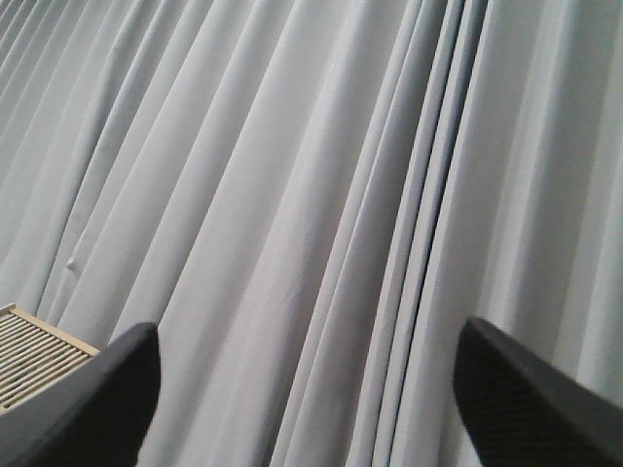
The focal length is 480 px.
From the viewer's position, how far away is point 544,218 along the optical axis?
0.65 meters

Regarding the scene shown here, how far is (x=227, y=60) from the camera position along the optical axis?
44.25 inches

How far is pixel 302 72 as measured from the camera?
97.2cm

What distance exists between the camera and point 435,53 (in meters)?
0.78

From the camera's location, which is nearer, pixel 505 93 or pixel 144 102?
pixel 505 93

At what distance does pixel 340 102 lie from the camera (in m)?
0.84

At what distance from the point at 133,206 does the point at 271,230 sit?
36.1 centimetres

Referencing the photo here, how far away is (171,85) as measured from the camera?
1189mm

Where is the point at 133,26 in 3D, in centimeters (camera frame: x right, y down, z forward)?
(-51.2, -55.4, 135.6)

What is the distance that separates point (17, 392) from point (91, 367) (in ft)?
3.06

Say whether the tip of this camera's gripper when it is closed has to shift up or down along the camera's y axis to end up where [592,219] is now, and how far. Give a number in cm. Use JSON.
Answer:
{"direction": "up", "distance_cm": 3.7}

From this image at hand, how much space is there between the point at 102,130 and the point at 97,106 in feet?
0.25

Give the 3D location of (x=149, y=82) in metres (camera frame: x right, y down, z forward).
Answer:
(-0.436, -0.370, 1.261)

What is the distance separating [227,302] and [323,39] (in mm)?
564

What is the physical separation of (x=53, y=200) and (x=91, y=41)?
21.11 inches

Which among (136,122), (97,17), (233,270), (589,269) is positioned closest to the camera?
(589,269)

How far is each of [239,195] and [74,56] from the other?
0.95 m

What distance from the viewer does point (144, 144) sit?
112.2cm

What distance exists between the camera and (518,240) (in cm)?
64.0

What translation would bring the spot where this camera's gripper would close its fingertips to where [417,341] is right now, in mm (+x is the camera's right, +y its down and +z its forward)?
(139, 132, 539)

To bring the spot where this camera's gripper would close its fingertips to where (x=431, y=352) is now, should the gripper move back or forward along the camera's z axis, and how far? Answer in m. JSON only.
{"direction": "forward", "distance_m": 0.526}

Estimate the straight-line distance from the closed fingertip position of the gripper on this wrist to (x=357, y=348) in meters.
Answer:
0.63

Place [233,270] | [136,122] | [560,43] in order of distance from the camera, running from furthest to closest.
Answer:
[136,122] → [233,270] → [560,43]

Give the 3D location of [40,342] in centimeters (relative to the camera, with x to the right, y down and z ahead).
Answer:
(-57.4, 25.1, 100.5)

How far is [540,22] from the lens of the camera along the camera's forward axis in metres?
0.74

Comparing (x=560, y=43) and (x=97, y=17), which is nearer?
(x=560, y=43)

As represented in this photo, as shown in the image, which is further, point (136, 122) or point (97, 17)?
point (97, 17)
